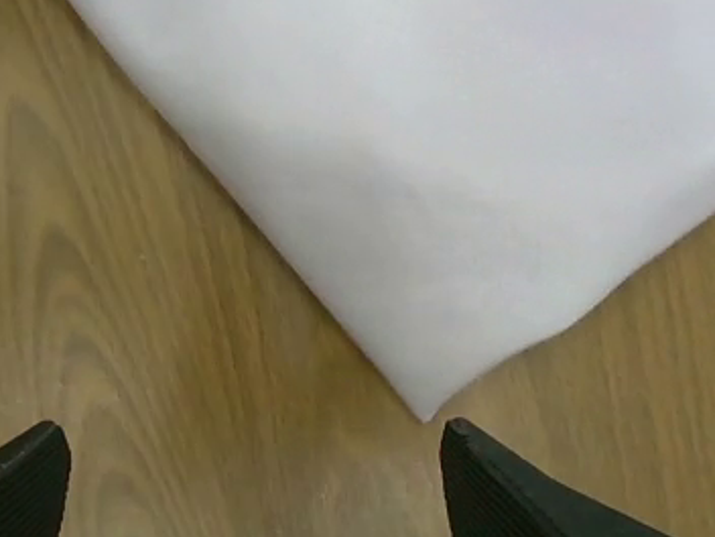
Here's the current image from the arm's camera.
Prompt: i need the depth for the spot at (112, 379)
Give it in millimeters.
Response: ~218 millimeters

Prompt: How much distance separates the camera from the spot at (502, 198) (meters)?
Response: ~0.229 meters

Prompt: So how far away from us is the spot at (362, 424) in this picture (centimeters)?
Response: ~22.7 centimeters

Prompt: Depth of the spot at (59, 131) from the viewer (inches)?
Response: ~8.5 inches

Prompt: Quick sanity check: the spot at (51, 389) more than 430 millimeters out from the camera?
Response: No

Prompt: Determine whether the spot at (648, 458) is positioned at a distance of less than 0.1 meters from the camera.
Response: No

